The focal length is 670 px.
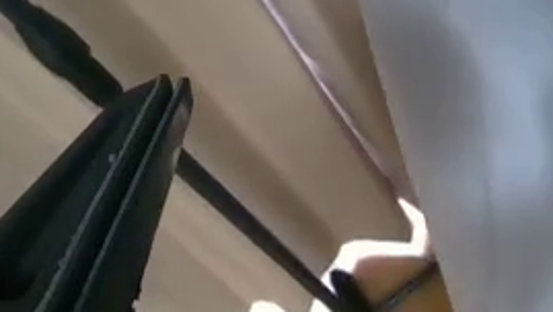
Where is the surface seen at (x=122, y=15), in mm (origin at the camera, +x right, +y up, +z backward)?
(-168, 159, -782)

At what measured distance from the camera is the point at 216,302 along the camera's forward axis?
3.931 feet

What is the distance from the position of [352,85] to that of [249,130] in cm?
16.0

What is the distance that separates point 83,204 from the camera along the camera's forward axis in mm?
130

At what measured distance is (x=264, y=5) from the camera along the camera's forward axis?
77.4 centimetres

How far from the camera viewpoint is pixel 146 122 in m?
0.148

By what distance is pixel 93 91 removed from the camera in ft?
1.859

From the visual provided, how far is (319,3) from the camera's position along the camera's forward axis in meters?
0.803

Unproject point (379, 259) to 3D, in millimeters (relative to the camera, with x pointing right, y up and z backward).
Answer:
(195, -192, -1264)

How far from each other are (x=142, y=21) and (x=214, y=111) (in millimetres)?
173

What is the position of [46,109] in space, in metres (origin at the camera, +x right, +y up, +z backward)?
(-0.249, 0.053, -0.792)

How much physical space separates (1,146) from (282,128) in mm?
348

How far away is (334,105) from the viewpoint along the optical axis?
3.041ft

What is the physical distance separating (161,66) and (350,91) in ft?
0.817

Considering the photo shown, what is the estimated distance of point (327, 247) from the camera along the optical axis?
1.230 metres

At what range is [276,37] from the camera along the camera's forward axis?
816 millimetres
